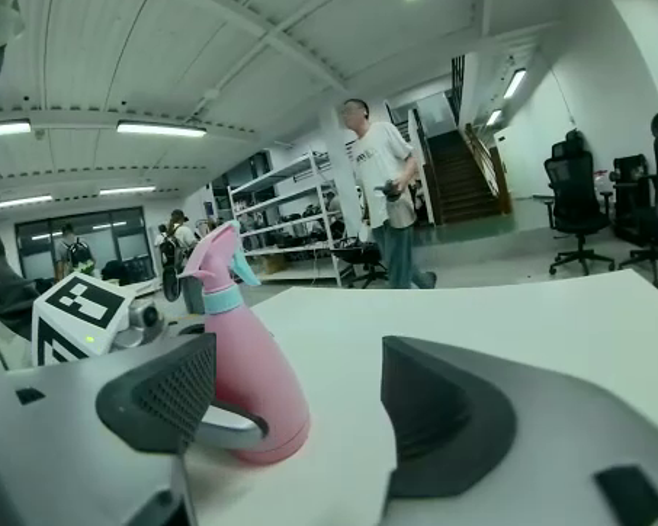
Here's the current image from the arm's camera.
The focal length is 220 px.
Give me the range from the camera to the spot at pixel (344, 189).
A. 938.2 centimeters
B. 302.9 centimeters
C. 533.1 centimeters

B. 302.9 centimeters

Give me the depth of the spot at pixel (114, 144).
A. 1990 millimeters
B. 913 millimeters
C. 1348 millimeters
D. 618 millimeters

A. 1990 millimeters

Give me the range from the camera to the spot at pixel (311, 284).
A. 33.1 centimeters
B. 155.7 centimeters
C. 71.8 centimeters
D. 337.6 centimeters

D. 337.6 centimeters

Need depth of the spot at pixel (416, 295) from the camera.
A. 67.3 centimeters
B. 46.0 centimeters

B. 46.0 centimeters

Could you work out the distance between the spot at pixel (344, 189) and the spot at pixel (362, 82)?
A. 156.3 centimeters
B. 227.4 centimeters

A. 156.3 centimeters

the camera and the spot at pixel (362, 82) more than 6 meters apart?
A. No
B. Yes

A. No

